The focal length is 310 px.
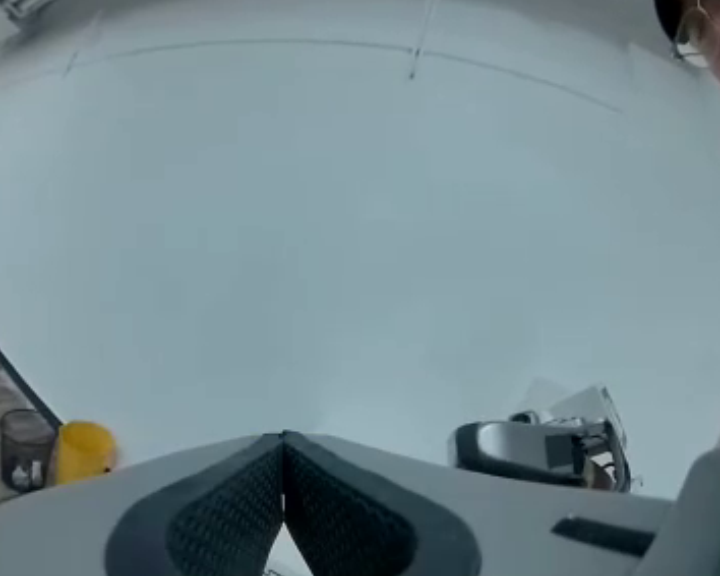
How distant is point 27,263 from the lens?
113.5 cm

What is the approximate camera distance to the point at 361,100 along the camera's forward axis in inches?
42.26

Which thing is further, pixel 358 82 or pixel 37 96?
pixel 37 96

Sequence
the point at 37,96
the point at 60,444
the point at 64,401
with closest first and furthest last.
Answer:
1. the point at 60,444
2. the point at 64,401
3. the point at 37,96

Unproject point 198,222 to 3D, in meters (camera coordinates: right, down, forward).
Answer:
(-0.618, -0.258, 1.065)

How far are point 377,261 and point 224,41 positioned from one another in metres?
1.36

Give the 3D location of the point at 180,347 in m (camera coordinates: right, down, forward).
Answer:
(-0.659, 0.230, 1.005)

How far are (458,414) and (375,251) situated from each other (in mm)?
558

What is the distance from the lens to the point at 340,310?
982 millimetres

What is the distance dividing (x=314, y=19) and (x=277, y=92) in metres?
0.47

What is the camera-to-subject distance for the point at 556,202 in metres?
0.97

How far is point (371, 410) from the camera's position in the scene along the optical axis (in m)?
0.94

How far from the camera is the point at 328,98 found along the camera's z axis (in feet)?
3.56

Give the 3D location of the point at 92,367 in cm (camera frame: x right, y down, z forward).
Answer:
(-117.1, 38.1, 102.4)

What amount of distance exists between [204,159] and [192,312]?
64.4 centimetres

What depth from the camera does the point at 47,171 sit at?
120.8 cm

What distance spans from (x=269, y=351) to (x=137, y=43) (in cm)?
206.7

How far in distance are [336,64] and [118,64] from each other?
1.47 m

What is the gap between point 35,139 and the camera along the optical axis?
4.153 ft

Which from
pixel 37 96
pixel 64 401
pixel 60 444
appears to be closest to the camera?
pixel 60 444

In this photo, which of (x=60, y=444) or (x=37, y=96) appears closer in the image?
(x=60, y=444)

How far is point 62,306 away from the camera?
1079 mm

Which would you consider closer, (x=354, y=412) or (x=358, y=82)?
(x=354, y=412)
